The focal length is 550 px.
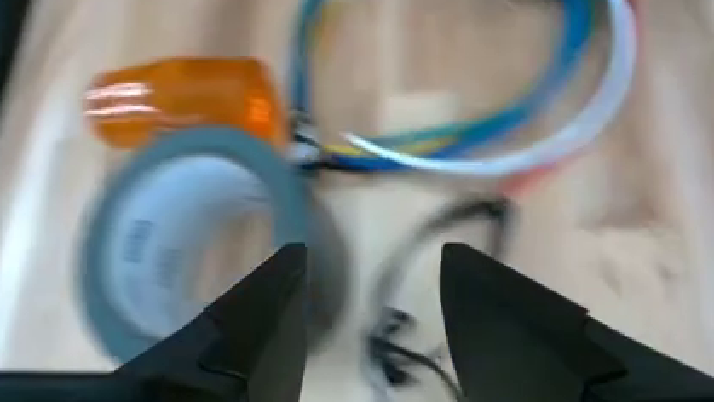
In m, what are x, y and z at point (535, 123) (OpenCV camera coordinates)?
(0.088, -0.039, 0.279)

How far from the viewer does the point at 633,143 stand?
26.5 cm

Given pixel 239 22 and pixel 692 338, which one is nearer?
pixel 692 338

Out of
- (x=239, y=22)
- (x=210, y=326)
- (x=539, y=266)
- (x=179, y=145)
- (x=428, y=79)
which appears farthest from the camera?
(x=239, y=22)

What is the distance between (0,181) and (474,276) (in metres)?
0.367

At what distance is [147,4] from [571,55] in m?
0.276

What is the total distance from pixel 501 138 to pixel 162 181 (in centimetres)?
16.4

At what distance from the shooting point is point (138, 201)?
9.26 inches

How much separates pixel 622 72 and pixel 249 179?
0.185 meters

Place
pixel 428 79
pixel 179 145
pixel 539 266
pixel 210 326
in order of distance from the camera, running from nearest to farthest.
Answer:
1. pixel 210 326
2. pixel 179 145
3. pixel 539 266
4. pixel 428 79

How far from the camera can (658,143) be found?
263 mm

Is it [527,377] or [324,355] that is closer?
[527,377]

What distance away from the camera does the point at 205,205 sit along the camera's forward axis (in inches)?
10.30

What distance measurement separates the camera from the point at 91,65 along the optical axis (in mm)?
363

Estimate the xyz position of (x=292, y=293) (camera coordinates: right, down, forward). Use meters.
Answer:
(-0.010, 0.014, 0.083)

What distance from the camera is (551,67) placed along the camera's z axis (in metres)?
0.277

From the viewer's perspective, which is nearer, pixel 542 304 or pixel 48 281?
pixel 542 304

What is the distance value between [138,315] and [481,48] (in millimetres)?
217

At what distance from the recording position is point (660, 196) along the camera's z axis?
25.5 cm

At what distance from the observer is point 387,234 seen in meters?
0.277

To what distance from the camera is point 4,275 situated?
0.323 meters

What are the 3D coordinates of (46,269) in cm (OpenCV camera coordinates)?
(-18.6, 4.2, 31.7)

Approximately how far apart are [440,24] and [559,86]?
74 millimetres
